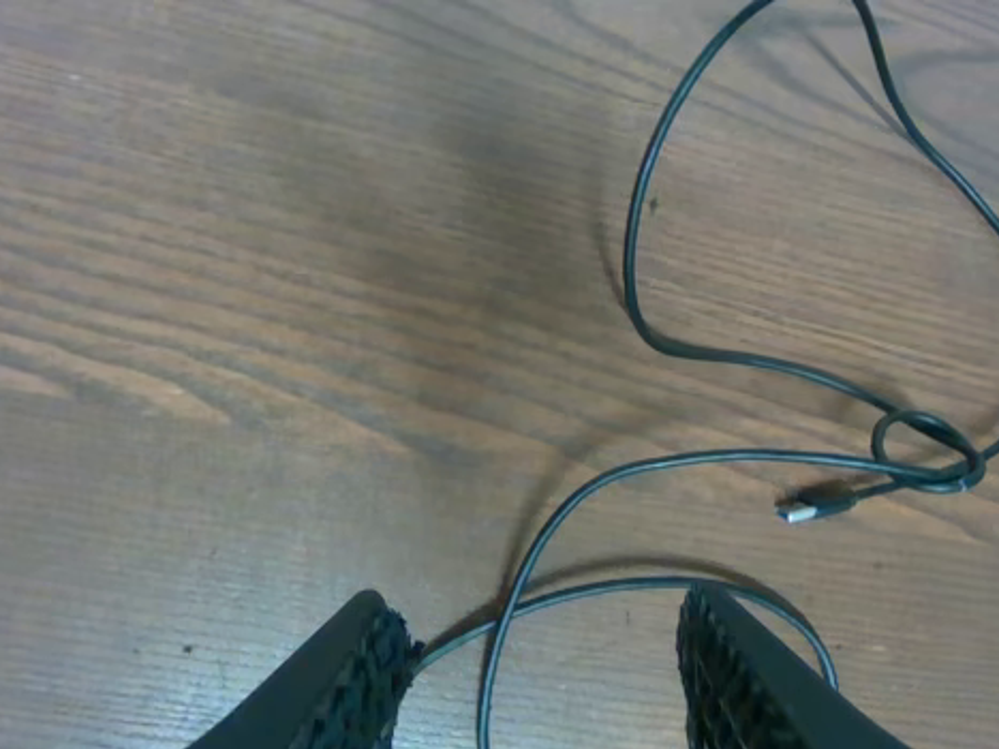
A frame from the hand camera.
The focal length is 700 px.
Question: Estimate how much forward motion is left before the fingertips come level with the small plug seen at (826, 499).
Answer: 19.1 centimetres

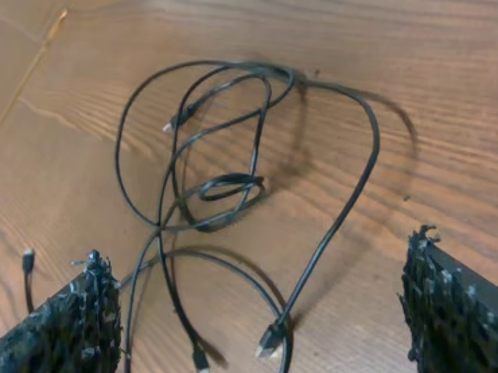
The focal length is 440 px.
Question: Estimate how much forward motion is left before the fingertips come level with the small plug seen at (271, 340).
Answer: 15.9 centimetres

